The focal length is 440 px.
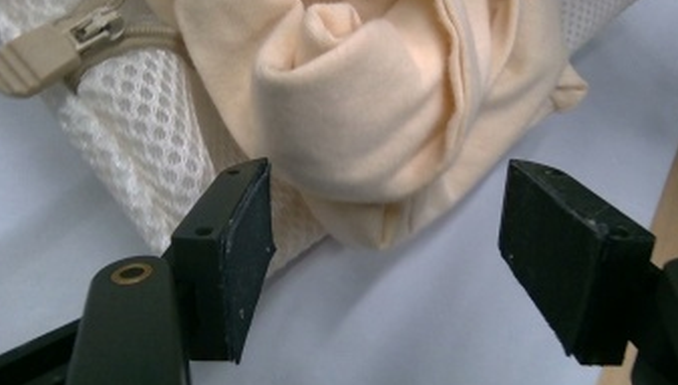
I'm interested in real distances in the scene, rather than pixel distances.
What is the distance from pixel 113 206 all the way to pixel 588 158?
0.677ft

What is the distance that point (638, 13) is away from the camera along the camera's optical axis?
0.917ft

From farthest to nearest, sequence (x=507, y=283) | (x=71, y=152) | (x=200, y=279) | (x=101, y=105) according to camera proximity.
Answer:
(x=507, y=283) → (x=71, y=152) → (x=101, y=105) → (x=200, y=279)

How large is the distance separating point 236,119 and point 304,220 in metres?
0.04

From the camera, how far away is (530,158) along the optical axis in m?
0.20

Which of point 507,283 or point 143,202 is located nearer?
point 143,202

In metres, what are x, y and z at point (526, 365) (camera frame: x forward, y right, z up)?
(0.157, 0.068, -0.063)

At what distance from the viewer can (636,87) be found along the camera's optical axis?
0.813 feet

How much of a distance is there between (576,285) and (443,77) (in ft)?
0.17

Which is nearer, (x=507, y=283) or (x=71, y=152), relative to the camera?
(x=71, y=152)

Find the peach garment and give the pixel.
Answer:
(371, 73)

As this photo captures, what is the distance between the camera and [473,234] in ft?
0.56

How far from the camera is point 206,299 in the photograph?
0.223 feet

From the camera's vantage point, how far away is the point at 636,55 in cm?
26.0

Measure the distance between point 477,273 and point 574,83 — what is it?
0.291ft

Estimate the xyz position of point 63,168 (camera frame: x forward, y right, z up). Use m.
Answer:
(0.125, -0.079, 0.007)

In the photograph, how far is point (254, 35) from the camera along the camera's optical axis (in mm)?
97

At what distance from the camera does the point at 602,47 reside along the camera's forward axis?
0.818 feet
